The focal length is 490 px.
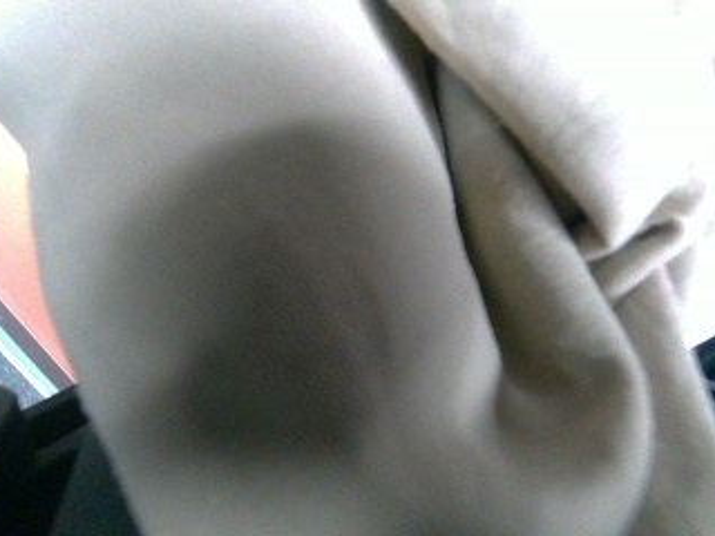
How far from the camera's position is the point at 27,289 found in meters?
0.220

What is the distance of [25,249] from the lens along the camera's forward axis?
23.1cm

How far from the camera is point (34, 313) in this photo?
21.6 centimetres

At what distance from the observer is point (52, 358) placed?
0.212m
